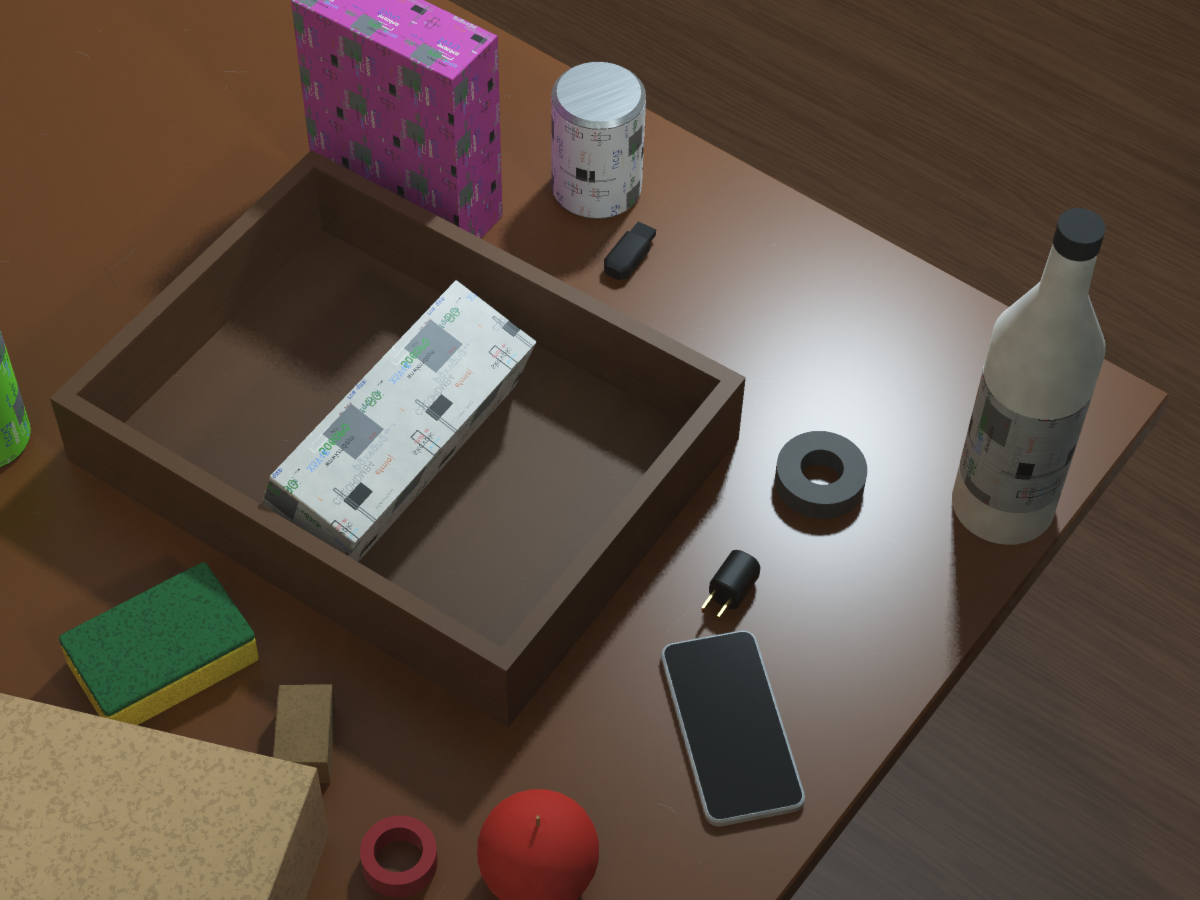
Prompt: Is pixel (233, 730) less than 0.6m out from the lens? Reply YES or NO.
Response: NO

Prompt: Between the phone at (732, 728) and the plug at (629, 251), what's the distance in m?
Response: 0.43m

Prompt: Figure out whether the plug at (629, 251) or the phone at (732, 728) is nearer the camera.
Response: the phone

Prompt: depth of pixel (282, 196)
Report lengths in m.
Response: 1.70m

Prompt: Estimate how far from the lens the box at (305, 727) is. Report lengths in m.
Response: 1.47m

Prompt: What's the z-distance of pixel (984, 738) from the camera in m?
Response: 2.47m

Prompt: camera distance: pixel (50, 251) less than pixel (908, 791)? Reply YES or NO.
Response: YES

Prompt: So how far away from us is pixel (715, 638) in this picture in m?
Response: 1.54m

